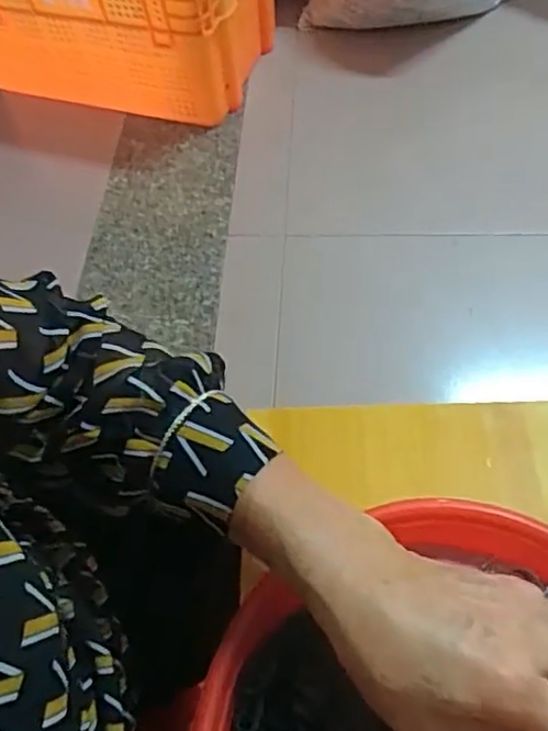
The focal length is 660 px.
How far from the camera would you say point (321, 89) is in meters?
1.612

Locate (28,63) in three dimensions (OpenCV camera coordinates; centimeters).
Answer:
(-52.7, -64.9, 134.8)

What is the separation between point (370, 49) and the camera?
59.38 inches

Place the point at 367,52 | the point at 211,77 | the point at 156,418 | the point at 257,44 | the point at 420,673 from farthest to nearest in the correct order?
the point at 367,52
the point at 257,44
the point at 211,77
the point at 156,418
the point at 420,673

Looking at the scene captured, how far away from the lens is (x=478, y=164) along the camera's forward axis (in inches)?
65.87

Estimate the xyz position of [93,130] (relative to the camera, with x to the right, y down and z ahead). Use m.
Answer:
(-0.523, -0.687, 1.849)

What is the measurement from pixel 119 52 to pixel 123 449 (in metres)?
1.128

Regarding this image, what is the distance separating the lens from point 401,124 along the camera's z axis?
5.432ft

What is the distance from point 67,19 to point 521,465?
1.224 metres

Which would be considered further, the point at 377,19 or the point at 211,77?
the point at 377,19

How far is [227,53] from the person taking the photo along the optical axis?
4.120ft

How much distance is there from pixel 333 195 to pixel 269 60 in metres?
0.426

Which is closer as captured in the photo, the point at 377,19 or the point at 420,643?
the point at 420,643

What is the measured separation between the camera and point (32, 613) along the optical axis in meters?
0.275

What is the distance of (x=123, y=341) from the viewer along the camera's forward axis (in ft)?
1.177

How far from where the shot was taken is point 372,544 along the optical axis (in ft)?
1.007

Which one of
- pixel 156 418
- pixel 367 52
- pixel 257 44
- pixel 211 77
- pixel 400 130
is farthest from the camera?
pixel 400 130

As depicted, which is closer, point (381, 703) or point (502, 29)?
point (381, 703)

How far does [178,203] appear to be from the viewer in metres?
1.221

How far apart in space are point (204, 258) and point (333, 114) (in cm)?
75.7

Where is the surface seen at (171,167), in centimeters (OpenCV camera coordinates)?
(-20.6, -40.2, 129.2)

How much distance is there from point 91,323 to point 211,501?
0.368 ft

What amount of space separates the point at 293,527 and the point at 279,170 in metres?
1.653
